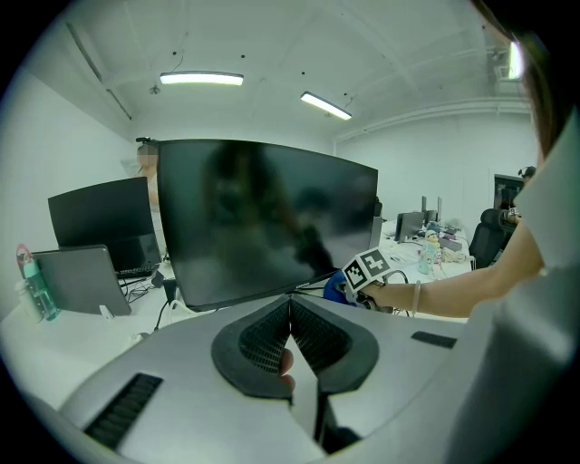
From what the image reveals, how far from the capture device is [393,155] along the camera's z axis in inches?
90.08

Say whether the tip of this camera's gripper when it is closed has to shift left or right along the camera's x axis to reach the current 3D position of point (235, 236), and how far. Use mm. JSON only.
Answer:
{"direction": "left", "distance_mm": 113}

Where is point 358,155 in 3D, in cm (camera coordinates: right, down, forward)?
(177.8, -188.6, 299.8)

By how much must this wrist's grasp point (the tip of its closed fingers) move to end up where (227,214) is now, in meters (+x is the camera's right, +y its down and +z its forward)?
(-0.122, -0.083, 0.135)

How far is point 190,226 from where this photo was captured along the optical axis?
8.63 inches

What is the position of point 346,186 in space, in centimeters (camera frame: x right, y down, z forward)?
(16.6, -12.4, 36.2)

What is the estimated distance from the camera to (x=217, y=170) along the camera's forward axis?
218 millimetres

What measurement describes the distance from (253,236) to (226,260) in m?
0.075

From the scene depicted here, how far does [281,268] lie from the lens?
32.6 centimetres

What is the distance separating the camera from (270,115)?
2652 millimetres

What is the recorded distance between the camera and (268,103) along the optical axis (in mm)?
2325

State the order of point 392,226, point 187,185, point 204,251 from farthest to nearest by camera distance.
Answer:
1. point 392,226
2. point 204,251
3. point 187,185

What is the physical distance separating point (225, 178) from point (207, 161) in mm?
43

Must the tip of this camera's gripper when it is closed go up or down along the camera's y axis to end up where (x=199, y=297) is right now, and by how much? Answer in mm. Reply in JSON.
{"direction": "down", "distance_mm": 97}

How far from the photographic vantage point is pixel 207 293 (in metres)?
0.259

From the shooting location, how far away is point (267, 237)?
292mm

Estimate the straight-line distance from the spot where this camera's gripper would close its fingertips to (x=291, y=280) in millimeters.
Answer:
252

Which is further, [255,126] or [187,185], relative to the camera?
[255,126]

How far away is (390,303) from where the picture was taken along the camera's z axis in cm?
23.6

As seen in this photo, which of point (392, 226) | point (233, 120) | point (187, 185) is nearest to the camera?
point (187, 185)

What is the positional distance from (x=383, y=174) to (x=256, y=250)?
342.7cm

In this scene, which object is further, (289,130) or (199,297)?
(289,130)

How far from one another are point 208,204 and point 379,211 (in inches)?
132.93

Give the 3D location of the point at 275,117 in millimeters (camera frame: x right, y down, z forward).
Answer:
(-311, -2670, 2704)

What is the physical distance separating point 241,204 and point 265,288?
209 mm

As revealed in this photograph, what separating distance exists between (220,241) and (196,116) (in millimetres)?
3453

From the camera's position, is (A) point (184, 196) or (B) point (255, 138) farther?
(B) point (255, 138)
